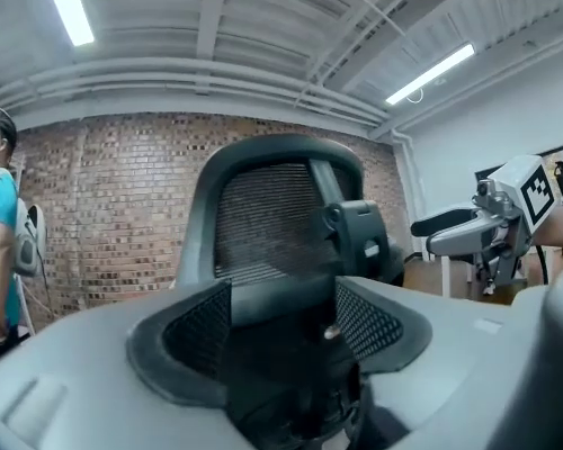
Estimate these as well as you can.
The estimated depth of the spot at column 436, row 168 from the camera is 2.22 m.
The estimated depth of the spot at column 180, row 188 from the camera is 1.42 m.
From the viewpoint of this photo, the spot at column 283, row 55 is 1.38 m away.
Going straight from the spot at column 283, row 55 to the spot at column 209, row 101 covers 1.01 m.
